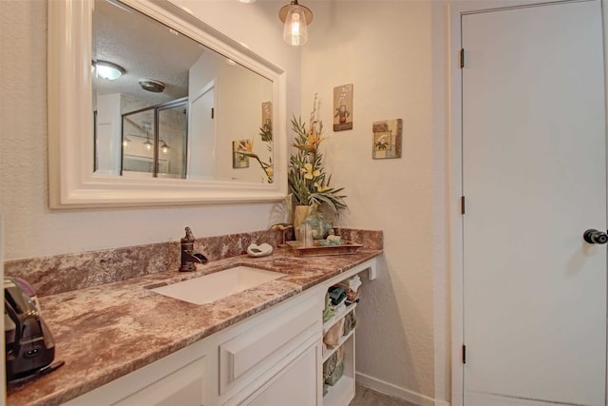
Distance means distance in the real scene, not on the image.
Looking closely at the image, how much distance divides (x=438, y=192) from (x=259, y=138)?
1088 millimetres

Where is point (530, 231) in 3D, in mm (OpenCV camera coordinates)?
(1183, 149, 1456)

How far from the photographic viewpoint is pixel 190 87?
4.24ft

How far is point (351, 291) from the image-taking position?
1524mm

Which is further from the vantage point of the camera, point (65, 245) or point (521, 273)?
point (521, 273)

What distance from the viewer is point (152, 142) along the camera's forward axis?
114 cm

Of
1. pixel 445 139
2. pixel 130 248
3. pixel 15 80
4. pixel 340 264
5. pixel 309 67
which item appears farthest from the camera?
pixel 309 67

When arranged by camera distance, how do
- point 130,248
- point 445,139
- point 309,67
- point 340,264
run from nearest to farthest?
point 130,248
point 340,264
point 445,139
point 309,67

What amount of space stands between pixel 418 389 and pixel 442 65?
1869mm

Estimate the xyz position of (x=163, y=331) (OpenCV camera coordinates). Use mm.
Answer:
(-322, 295, 641)

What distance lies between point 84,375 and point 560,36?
2258mm

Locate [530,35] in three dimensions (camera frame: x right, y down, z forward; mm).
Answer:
(1191, -879, 1467)

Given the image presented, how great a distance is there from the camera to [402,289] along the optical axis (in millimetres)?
1683

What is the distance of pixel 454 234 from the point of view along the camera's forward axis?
156 centimetres

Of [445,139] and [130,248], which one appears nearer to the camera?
[130,248]

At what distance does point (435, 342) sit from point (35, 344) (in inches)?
68.0

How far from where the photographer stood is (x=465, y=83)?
1.55 meters

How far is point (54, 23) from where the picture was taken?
87cm

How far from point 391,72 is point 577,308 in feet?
5.25

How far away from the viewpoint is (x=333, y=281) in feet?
4.14

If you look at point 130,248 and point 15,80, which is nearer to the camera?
point 15,80

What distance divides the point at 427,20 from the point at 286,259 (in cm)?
157

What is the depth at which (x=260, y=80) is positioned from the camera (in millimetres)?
1675
